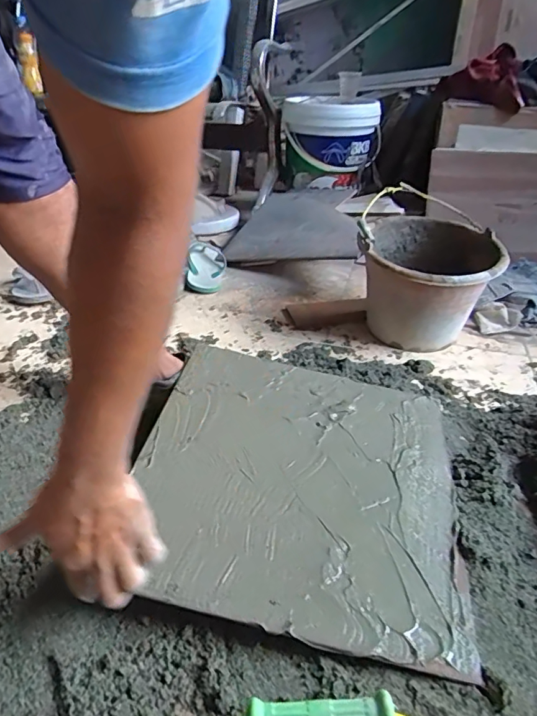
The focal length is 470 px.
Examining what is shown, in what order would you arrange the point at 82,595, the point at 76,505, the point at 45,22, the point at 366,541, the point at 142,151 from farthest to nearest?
the point at 366,541 → the point at 82,595 → the point at 76,505 → the point at 142,151 → the point at 45,22

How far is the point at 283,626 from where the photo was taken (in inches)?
17.78

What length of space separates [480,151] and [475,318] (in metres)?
0.598

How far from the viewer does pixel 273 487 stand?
57.5 centimetres

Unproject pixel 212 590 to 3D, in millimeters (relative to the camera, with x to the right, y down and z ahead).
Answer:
(-56, 232, 468)

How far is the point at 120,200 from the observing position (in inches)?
10.76

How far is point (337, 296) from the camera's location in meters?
1.146

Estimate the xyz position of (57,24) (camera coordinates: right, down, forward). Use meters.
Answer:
(-0.090, -0.142, 0.199)

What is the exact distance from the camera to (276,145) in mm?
1595

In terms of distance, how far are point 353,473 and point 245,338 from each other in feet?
1.431

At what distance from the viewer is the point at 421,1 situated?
6.096 ft

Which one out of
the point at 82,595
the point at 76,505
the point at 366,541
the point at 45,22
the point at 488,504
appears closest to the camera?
the point at 45,22

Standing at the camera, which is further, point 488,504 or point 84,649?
point 488,504

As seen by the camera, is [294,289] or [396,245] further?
[294,289]

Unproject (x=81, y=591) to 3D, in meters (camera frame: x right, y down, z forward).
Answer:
(-0.182, 0.226, 0.454)

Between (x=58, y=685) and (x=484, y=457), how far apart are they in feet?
1.911

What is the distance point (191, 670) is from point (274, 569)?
0.393 ft

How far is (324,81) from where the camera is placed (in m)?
2.205

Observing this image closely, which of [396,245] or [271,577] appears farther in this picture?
[396,245]

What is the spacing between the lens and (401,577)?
0.509 metres

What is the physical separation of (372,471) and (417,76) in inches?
69.45

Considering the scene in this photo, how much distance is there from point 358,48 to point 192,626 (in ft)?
7.725

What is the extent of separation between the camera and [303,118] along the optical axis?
156.0 centimetres
